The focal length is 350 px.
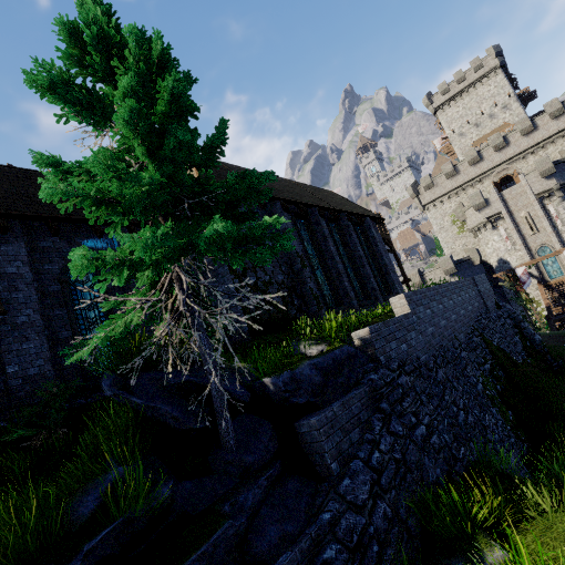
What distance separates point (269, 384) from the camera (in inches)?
248

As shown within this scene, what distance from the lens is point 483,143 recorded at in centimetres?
5410

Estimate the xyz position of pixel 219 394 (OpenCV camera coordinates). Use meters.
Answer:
(-1.03, 1.87, 5.85)

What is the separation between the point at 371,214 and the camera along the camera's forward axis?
2397 cm

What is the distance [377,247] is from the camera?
22.4m

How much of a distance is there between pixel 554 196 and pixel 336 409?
144 ft

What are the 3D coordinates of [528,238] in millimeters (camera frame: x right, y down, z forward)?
(27645, -4865, 39567)

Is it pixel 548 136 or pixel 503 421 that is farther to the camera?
pixel 548 136

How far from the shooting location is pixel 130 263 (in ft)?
17.0

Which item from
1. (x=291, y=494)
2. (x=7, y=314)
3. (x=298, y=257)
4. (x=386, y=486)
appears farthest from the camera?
(x=298, y=257)

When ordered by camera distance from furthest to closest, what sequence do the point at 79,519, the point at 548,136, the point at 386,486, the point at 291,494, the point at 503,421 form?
1. the point at 548,136
2. the point at 503,421
3. the point at 386,486
4. the point at 291,494
5. the point at 79,519

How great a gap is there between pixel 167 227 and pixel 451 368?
9.51 metres

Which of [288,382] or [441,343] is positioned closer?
[288,382]

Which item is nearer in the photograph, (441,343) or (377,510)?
(377,510)

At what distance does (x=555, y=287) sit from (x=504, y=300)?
557 centimetres

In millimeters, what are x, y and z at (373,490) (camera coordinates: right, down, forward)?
(1519, 3440, 5796)

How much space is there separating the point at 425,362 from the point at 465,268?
35.2 metres

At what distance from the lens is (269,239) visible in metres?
7.07

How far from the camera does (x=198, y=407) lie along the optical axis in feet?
19.9

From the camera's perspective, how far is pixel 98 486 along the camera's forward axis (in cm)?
444

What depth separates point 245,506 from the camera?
4.87 metres

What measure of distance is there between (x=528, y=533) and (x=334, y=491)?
2.84 meters

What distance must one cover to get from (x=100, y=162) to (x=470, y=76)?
65.8 meters
